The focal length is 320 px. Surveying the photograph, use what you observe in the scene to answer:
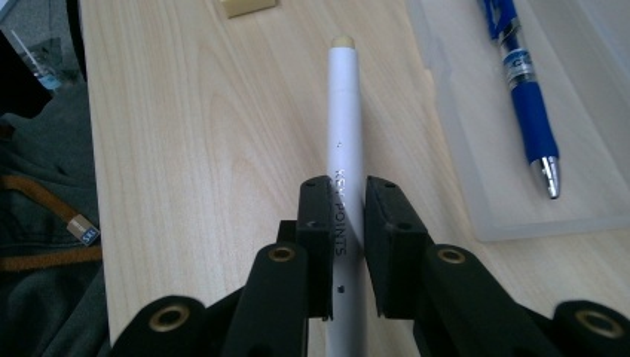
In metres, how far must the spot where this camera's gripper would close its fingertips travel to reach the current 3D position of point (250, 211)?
0.050

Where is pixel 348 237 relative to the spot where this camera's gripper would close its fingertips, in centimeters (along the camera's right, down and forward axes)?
(0.0, 0.9, -2.8)

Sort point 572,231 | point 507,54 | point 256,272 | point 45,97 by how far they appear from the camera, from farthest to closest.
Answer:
1. point 45,97
2. point 507,54
3. point 572,231
4. point 256,272

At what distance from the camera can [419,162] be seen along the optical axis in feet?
0.485

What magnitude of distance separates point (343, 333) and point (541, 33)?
0.191 meters

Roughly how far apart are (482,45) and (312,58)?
9.2 centimetres

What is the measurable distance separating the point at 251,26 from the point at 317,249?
171mm

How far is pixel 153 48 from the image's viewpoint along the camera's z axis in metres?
0.195

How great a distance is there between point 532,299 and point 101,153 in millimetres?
205

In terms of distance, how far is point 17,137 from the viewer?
0.281 meters

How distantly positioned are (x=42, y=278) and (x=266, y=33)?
8.66 inches

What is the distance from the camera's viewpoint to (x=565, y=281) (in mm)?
122

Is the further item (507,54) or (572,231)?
(507,54)

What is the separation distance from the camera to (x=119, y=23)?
0.208 m

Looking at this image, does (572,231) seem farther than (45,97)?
No

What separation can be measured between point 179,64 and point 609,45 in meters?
0.233

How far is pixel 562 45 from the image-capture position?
0.170 meters

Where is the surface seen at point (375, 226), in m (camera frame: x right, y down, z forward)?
(0.015, 0.012, 0.079)

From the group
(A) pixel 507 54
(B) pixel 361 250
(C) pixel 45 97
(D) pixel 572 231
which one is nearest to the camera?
(B) pixel 361 250

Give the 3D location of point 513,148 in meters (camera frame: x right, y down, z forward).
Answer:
(0.091, -0.014, 0.147)

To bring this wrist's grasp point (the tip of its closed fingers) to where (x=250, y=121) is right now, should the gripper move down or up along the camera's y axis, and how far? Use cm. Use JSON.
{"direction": "up", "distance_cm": 3.6}

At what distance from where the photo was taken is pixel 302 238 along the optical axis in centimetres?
7.0

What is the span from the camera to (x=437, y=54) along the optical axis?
0.174 metres

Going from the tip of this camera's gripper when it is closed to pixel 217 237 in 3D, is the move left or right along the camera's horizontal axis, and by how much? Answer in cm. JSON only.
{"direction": "left", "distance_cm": 5.1}

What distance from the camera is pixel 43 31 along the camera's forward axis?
120.3cm

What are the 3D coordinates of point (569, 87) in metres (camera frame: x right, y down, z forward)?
(0.126, -0.045, 0.158)

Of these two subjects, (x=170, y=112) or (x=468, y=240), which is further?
(x=170, y=112)
